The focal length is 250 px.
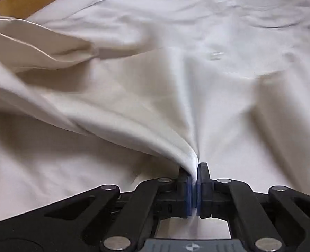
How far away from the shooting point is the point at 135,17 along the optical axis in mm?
214

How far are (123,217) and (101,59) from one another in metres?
0.152

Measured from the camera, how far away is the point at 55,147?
0.167m

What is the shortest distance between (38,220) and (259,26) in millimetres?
250

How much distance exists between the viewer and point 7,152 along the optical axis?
0.165 m

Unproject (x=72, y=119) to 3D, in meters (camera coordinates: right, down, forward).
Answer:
(-0.053, -0.003, 0.159)

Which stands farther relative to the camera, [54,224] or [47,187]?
[47,187]

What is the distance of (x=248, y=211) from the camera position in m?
0.073

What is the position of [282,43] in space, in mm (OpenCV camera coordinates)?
(115, -75, 206)

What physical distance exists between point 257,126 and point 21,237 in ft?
0.541

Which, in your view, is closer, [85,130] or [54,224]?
[54,224]

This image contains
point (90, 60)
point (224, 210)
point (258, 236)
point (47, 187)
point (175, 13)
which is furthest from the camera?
point (175, 13)

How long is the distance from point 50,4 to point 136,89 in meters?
0.171

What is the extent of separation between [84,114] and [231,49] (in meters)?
0.132

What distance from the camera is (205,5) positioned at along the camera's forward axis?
24.8cm

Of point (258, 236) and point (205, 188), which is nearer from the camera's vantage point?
point (258, 236)

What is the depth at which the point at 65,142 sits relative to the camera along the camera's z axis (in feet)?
0.556

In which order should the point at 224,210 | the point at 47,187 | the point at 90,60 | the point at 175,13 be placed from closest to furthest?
the point at 224,210
the point at 47,187
the point at 90,60
the point at 175,13

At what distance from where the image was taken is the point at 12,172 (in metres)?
0.159

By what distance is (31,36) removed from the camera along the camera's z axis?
175 mm

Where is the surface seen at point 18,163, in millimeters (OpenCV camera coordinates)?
(-96, 27, 161)

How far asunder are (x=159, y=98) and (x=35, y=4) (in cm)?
21.9

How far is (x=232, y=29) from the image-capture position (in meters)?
0.222
